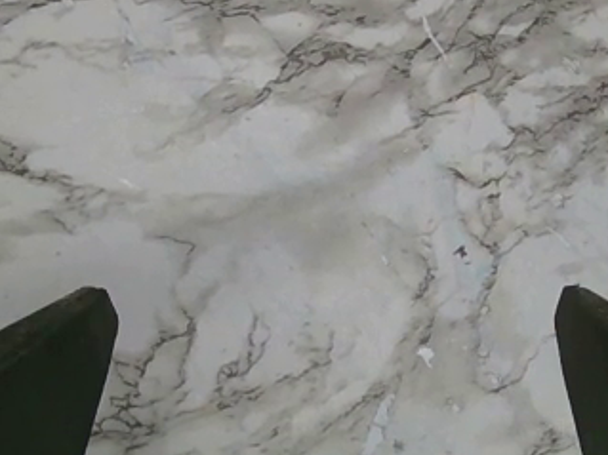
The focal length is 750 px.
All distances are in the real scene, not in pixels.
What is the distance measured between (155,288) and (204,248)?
0.074ft

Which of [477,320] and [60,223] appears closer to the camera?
[60,223]

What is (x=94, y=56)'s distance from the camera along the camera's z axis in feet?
0.862

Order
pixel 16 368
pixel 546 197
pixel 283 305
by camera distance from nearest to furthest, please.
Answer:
pixel 16 368
pixel 283 305
pixel 546 197

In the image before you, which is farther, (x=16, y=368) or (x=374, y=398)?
(x=374, y=398)

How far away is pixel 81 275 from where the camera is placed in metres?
0.257

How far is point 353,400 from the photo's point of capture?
0.295 meters

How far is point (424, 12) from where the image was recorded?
32.0cm

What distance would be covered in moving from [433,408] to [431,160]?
104mm

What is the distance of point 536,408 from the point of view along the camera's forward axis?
0.332 metres

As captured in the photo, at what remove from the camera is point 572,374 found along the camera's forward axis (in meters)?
0.139

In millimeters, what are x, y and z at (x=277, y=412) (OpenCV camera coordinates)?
(-9, 69, 281)

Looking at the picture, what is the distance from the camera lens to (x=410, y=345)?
30.7 cm

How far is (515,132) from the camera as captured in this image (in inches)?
13.26

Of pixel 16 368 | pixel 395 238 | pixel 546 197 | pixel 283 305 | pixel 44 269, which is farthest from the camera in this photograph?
pixel 546 197

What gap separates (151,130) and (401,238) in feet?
0.358

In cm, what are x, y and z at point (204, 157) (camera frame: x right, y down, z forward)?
(-3.6, -2.6, 27.6)

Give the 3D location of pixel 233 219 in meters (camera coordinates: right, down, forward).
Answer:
(-0.025, -0.003, 0.279)

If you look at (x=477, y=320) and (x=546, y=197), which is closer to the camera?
(x=477, y=320)

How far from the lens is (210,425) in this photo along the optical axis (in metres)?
0.271

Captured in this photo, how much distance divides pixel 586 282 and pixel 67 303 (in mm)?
275

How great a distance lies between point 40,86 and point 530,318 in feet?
0.735

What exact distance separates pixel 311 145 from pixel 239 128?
0.030 meters
